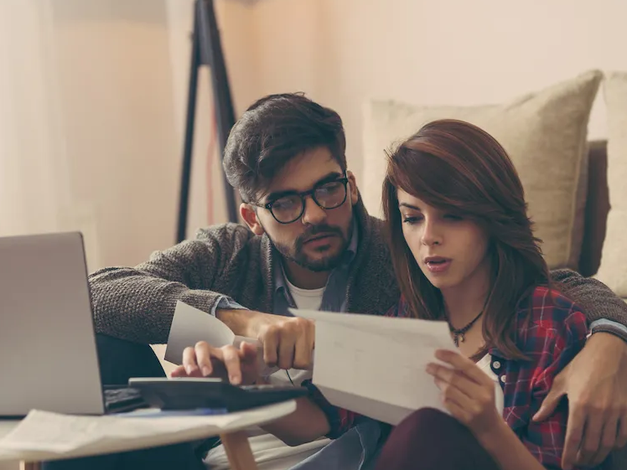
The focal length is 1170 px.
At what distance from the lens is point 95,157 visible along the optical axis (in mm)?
3289

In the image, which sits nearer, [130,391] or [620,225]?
[130,391]

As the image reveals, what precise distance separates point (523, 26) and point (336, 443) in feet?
5.27

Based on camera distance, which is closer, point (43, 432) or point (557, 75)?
point (43, 432)

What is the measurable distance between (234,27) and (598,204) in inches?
55.1

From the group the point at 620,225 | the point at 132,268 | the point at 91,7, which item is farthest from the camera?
the point at 91,7

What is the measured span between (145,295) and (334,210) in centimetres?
30

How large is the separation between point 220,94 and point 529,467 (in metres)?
1.97

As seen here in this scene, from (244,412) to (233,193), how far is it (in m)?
1.98

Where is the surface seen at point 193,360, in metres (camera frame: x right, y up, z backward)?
(-0.13, -0.14, -1.32)

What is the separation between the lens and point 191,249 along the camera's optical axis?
1.83 metres

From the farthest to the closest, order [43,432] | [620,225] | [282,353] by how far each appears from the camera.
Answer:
[620,225] → [282,353] → [43,432]

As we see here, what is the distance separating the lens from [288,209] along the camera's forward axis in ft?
5.27

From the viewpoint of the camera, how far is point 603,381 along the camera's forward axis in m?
1.38

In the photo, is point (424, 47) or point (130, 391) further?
point (424, 47)

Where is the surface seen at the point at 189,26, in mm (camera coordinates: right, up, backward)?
(-355, 599, -3340)

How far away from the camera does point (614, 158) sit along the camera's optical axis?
2.24 meters

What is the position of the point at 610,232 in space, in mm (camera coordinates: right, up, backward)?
(557, 5, -2212)

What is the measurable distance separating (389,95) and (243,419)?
6.65 feet

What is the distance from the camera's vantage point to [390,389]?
1216mm

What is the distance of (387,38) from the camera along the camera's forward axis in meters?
3.07

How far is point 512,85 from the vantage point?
2812 millimetres

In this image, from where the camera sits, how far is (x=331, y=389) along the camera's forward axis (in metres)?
1.23
